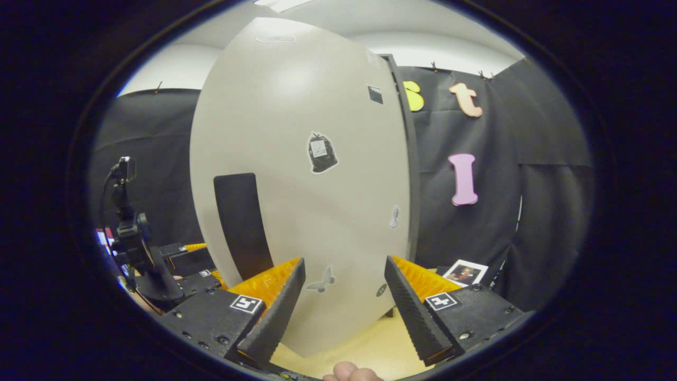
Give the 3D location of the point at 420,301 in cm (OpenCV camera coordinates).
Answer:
(4.6, 6.9, 7.0)

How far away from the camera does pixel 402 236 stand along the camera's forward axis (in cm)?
33.3

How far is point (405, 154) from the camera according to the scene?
0.322 m

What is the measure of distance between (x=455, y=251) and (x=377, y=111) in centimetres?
97.0

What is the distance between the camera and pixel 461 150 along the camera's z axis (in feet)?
2.447

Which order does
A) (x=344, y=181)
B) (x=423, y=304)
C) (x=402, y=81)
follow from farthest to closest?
(x=402, y=81), (x=344, y=181), (x=423, y=304)

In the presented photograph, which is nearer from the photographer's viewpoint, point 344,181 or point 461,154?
point 344,181

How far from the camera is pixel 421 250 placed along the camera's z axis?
84.2cm

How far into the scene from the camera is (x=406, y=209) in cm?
33.4

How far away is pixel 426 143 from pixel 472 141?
0.990ft

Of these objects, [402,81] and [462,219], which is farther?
[462,219]

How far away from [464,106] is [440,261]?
1087 mm

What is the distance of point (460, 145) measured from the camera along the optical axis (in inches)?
29.32

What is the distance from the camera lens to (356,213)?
0.236 metres

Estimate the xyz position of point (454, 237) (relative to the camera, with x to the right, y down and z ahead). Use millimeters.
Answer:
(652, 274, 775)

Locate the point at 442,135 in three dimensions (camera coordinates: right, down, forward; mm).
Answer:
(587, -381, 782)

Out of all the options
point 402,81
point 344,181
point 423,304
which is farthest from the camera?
point 402,81

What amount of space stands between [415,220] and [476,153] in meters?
0.785

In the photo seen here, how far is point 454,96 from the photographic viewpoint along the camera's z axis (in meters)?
0.700

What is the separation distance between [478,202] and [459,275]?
50.2cm

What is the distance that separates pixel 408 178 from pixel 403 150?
66mm

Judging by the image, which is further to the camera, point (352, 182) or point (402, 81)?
point (402, 81)

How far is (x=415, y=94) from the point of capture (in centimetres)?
78.8
